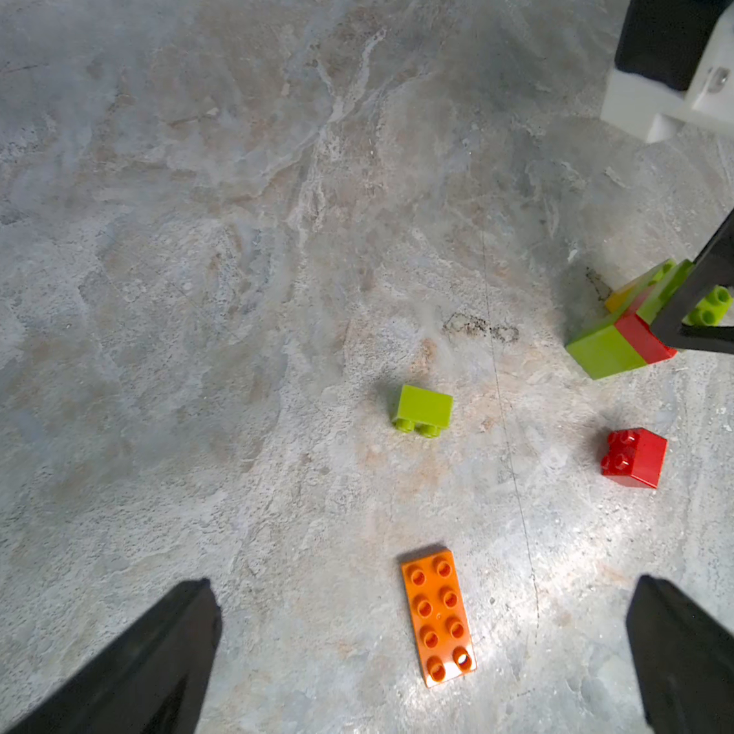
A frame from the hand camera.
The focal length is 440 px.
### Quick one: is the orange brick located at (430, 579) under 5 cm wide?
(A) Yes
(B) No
A

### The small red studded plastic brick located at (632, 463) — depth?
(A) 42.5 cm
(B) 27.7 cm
B

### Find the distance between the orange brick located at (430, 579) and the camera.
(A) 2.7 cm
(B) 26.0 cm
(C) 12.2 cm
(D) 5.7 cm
B

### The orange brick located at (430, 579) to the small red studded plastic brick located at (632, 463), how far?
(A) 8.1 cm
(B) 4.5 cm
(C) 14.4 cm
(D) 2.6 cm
C

